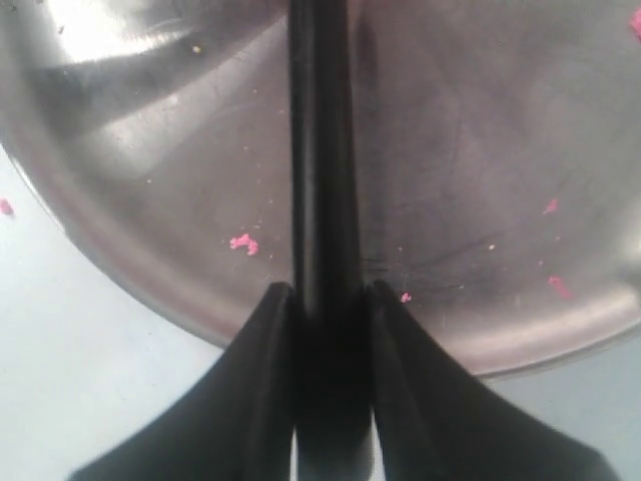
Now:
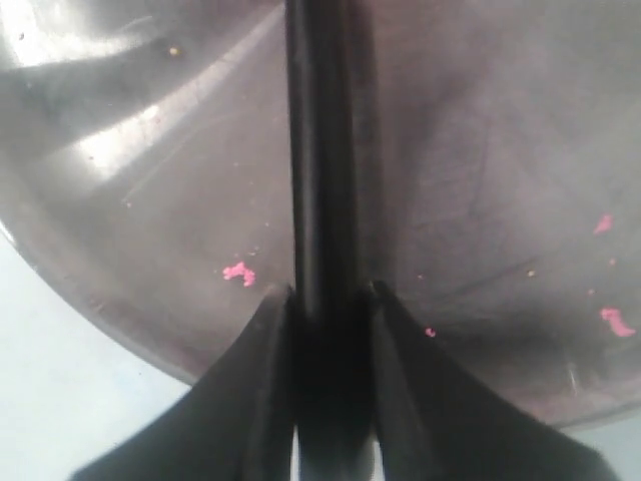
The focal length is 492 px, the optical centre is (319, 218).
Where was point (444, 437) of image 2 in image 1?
on the gripper
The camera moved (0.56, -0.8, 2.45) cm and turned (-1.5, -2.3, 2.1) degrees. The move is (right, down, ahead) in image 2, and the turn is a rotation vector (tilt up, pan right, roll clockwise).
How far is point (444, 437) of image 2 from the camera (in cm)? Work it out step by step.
Same point in image 1: it moves with the camera, so can't triangulate
Depth by eye ≈ 6.3 cm
